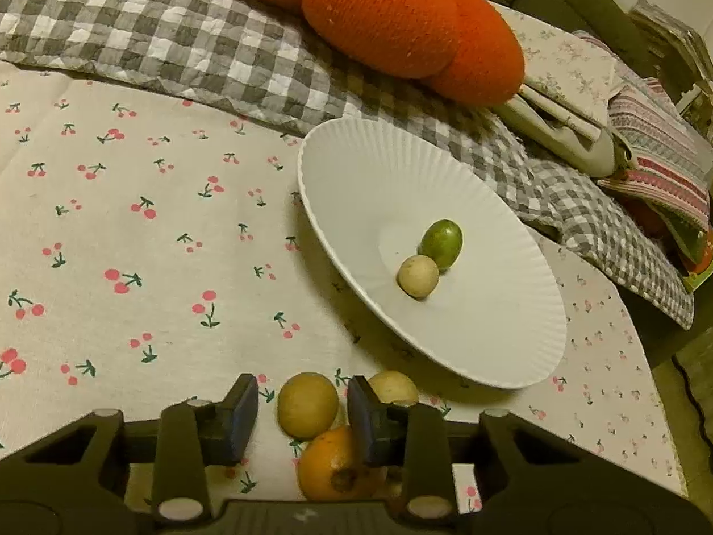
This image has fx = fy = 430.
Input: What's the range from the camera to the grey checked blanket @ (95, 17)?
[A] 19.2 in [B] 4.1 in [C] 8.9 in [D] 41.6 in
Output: C
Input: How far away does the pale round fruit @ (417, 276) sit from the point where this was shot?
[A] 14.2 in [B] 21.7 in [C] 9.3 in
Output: C
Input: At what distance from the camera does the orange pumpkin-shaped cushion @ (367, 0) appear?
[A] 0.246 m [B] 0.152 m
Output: A
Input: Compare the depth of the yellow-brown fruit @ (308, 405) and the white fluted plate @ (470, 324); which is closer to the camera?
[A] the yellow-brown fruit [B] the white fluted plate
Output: A
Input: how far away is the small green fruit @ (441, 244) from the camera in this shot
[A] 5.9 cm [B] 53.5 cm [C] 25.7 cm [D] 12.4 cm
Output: C
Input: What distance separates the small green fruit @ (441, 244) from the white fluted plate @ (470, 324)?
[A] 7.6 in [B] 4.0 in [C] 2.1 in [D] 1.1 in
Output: C
